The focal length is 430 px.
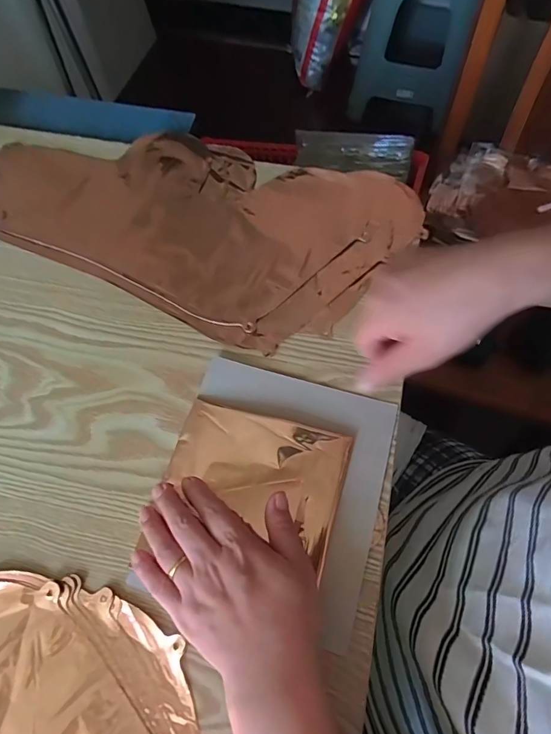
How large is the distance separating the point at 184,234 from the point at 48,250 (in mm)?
139

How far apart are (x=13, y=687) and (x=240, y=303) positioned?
343 millimetres

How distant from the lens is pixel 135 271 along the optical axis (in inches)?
17.06

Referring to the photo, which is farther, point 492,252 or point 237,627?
point 492,252

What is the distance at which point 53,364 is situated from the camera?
390 mm

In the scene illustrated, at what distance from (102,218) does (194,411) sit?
24.5cm

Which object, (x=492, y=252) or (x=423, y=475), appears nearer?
(x=492, y=252)

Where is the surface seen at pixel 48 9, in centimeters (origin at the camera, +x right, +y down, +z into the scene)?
(-48.0, -74.8, 99.8)

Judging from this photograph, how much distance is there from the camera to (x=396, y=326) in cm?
29.5

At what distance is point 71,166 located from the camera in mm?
507

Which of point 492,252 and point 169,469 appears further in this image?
point 169,469

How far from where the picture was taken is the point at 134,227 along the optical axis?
456mm

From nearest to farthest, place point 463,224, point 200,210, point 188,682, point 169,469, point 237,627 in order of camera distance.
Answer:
1. point 237,627
2. point 188,682
3. point 169,469
4. point 200,210
5. point 463,224

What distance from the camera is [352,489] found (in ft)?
1.07

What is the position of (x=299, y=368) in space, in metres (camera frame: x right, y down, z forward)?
(0.021, 0.003, 0.382)

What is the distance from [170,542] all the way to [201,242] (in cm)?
29.3

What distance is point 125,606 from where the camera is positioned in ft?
0.95

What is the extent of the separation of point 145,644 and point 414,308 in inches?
11.40

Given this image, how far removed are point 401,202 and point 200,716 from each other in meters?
0.48

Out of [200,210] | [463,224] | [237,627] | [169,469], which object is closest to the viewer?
[237,627]

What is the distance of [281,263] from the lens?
439 millimetres

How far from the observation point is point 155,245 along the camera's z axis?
444 mm

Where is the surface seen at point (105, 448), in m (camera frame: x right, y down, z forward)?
(-0.140, 0.069, 0.350)
